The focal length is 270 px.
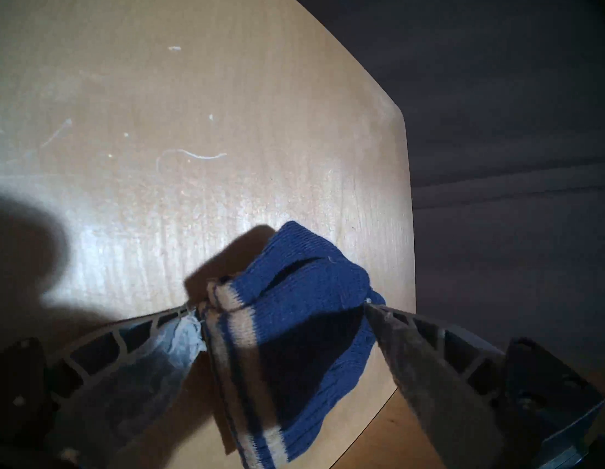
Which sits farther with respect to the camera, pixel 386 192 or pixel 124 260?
pixel 386 192

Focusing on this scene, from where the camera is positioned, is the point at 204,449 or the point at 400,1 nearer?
the point at 204,449

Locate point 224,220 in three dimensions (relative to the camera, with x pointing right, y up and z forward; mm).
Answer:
(-36, 7, 122)

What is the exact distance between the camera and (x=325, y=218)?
0.640ft

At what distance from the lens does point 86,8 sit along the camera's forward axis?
0.070 metres

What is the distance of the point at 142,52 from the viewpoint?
0.298 ft

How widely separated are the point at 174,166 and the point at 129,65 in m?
0.043

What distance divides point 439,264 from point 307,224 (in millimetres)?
698

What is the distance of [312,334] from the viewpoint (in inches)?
4.17

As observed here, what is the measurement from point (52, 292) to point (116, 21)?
0.102 m

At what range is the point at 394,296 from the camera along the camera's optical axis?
310 mm

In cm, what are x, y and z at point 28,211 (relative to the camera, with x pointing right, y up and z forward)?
(-8.0, 0.7, 6.2)

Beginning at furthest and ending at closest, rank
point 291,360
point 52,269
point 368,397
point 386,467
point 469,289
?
1. point 469,289
2. point 368,397
3. point 386,467
4. point 291,360
5. point 52,269

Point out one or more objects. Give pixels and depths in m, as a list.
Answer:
- socks (288, 339): 0.099 m

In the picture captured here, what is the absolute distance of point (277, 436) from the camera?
0.320 feet

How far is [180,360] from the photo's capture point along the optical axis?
3.26 inches

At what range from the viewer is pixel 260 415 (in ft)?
0.306

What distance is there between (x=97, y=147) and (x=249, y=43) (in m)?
0.108
